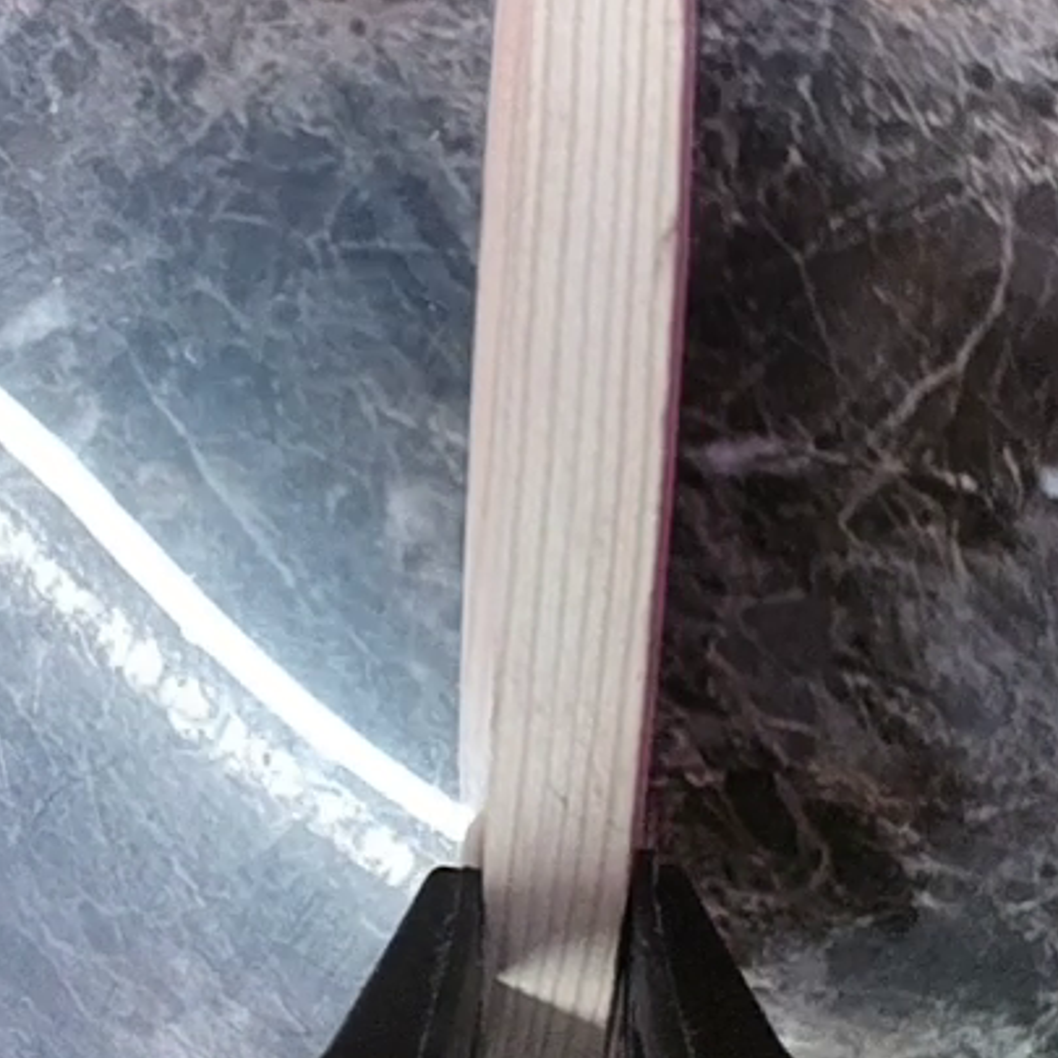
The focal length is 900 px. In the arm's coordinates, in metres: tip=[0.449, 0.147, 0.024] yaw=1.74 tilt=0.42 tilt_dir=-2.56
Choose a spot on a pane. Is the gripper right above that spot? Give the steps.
Pane: pixel (152, 178)
Spot straight below the gripper: (553, 902)
Gap right in the picture ≈ -0.053 m
Gap up in the picture ≈ 0.087 m
Picture right, in the arm's axes = (cos(yaw), sin(yaw)) = (cos(1.74), sin(1.74)) = (-0.168, 0.986)
Picture up, in the arm's axes = (-sin(yaw), cos(yaw)) = (-0.986, -0.168)
Move = gap right × picture right + gap up × picture up = -0.053 × (-0.168, 0.986) + 0.087 × (-0.986, -0.168) = (-0.077, -0.067) m
Target = tip + move = (0.449, 0.147) + (-0.077, -0.067) = (0.372, 0.080) m
Distance to move = √((-0.077)² + (-0.067)²) = 0.102 m
Lined up (within 0.02 m)? 0.102 ≥ 0.02, so no
